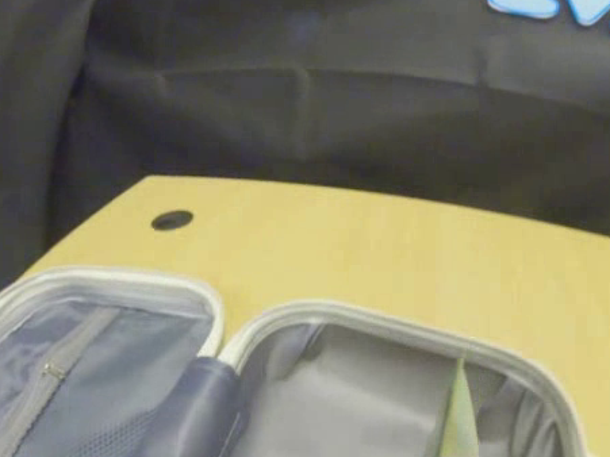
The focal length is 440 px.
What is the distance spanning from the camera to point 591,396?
29.9 centimetres

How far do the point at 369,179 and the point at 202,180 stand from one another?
34.9 centimetres

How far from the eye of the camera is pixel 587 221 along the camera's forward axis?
792 mm

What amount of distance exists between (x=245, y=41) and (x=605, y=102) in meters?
0.759

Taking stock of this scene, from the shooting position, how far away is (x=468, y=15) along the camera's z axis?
72.9cm

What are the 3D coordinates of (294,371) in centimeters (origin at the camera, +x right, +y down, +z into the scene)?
(-1.2, 12.5, 32.5)

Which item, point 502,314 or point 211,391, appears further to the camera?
point 502,314

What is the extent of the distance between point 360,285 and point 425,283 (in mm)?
76

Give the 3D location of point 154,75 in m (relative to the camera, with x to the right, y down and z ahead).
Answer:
(-0.397, -0.451, 0.986)

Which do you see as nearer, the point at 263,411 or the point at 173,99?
the point at 263,411

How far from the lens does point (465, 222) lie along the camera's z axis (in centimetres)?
63.0

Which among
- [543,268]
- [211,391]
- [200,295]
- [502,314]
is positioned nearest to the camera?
[211,391]

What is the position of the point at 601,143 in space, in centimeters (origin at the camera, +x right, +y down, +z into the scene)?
(57.0, -23.8, 72.7)

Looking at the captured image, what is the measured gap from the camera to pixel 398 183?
90.5 cm

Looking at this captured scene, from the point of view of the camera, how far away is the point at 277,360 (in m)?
0.320

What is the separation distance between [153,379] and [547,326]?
39.1 centimetres

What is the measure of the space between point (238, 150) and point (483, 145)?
0.531 meters

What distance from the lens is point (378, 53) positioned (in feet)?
2.690

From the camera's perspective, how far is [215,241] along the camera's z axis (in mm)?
582

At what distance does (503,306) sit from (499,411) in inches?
7.72

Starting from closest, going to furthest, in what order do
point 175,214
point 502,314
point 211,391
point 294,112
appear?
point 211,391 < point 502,314 < point 175,214 < point 294,112

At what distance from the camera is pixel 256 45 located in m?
0.888

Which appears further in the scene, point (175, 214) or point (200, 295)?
point (175, 214)
